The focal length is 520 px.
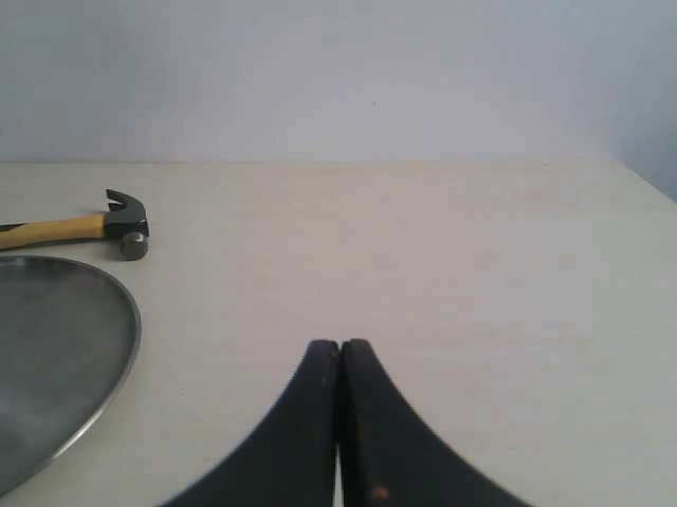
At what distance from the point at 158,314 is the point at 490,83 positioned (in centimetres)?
48.2

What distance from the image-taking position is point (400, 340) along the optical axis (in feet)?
1.35

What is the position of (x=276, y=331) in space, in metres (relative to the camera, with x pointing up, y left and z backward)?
(-0.080, 0.049, -0.418)

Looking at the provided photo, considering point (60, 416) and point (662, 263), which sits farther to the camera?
point (662, 263)

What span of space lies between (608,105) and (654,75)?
2.38 inches

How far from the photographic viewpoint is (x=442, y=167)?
0.70 meters

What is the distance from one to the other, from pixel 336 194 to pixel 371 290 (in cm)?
19.1

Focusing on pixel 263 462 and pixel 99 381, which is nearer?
pixel 263 462

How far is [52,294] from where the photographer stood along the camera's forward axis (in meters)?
0.44

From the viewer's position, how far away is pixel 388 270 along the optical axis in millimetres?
492

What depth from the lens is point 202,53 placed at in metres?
0.62

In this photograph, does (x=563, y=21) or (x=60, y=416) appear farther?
(x=563, y=21)

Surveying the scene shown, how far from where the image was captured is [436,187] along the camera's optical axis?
64.6 centimetres

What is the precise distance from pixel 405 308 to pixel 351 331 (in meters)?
0.06

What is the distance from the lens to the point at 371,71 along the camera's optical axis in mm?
644

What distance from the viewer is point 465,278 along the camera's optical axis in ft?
1.59

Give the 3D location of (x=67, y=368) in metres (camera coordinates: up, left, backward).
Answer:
(-0.098, 0.193, -0.376)
